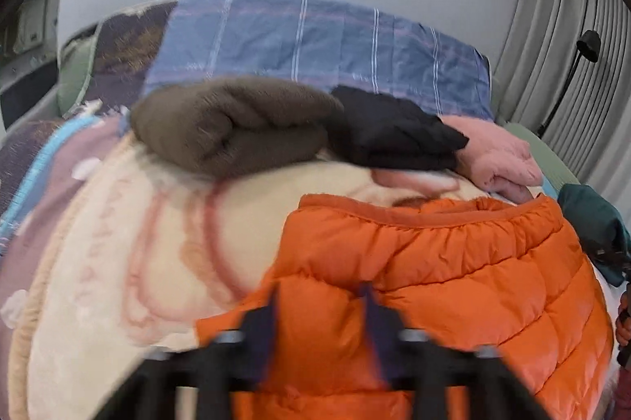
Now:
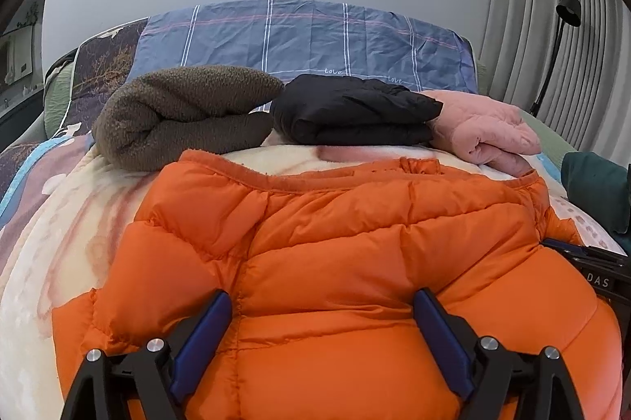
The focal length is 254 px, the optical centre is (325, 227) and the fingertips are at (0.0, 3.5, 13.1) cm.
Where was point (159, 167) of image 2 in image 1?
[234, 174]
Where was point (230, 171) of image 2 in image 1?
[359, 210]
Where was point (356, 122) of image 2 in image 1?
[401, 149]
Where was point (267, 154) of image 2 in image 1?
[333, 173]
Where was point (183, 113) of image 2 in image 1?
[258, 126]
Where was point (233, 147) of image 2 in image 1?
[296, 158]
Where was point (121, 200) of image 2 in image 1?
[203, 205]
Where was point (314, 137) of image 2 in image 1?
[367, 160]
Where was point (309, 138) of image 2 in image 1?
[364, 160]
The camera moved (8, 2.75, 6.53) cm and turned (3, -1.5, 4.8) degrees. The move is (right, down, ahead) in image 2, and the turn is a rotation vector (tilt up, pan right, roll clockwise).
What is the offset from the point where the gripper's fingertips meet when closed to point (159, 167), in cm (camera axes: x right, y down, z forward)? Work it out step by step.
Match in image 1: (234, 174)
Lens distortion: too large to triangulate
Estimated depth ≈ 24.0 cm
Right of the camera ≈ -19.1 cm
Down from the camera ≈ -6.8 cm
From the fingertips = (right, down, depth) − fingertips = (-19.1, -6.8, 24.0) − (0.0, 3.5, 13.1) = (-19.1, -10.3, 10.9) cm
Between the fingers? no
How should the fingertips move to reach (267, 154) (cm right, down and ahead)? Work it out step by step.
Match in image 1: (333, 173)
Lens distortion: small
Without the rotation = (333, 173) rotated by (-3, 1.5, -4.8) degrees = (336, 186)
Disparity in x = 336 − 267 = 69 px
Pixels from centre = 336 − 325 = 11 px
Depth = (focal length × move right − pixels from centre × move ahead) / disparity = (254 × 8 − 11 × 6.53) / 69 = (2032 − 71.83) / 69 = 1960.17 / 69 = 28.4 cm
Right of the camera ≈ -6.9 cm
Down from the camera ≈ -8.5 cm
From the fingertips = (right, down, depth) − fingertips = (-6.9, -8.5, 28.4) − (0.0, 3.5, 13.1) = (-6.9, -12.0, 15.3) cm
Between the fingers? no
